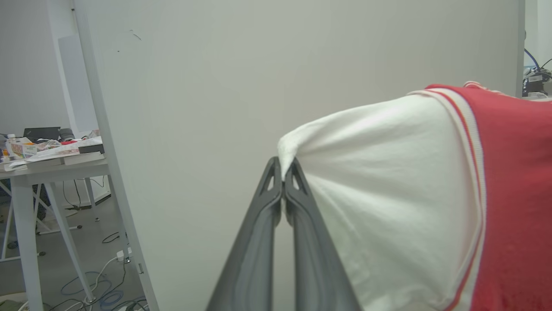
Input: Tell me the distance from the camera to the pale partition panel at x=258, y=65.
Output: 49.7cm
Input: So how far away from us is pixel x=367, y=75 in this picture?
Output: 53.4cm
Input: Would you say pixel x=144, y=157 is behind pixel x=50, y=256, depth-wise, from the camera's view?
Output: No
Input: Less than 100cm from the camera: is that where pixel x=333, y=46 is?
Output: Yes
